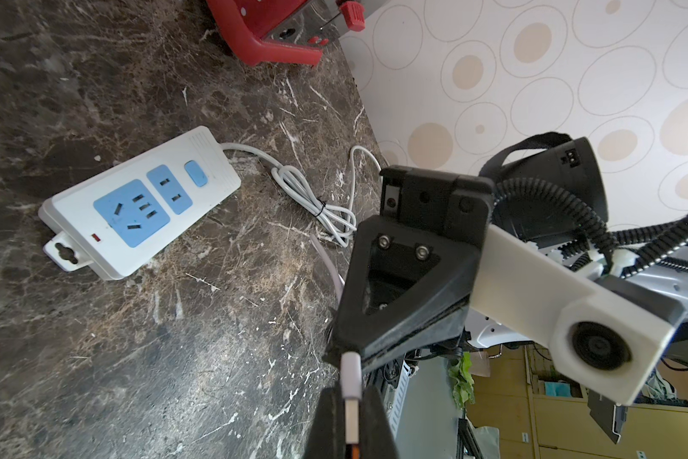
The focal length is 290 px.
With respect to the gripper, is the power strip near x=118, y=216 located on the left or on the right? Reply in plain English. To line up with the power strip, the gripper must shift left.
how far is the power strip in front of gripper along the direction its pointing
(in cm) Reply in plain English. For the fingertips to be even with the power strip, the arm must advance 10.9cm.
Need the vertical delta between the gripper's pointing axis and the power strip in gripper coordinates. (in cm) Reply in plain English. The tool-frame vertical offset from the gripper line to the power strip comes out to 1.6cm up.
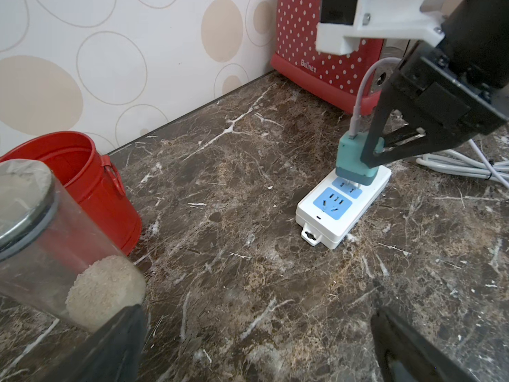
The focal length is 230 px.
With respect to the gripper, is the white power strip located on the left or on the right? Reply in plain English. To line up with the white power strip, the gripper must shift right.
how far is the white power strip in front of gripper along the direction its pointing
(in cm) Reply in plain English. For the fingertips to be even with the white power strip, the arm must advance 16.4cm.
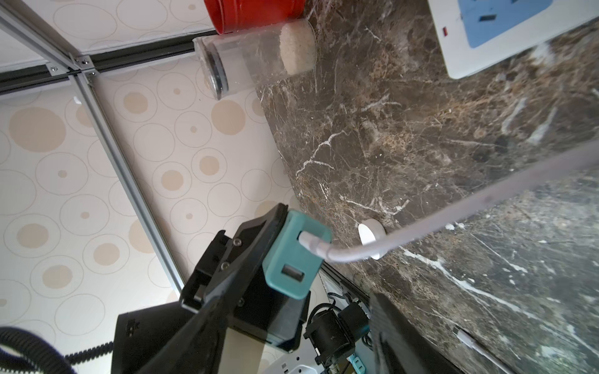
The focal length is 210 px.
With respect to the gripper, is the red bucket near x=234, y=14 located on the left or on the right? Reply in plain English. To line up with the red bucket, the gripper must shift left.
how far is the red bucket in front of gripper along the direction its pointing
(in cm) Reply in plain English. For the fingertips to be even with the red bucket, the arm must advance 24.9cm.
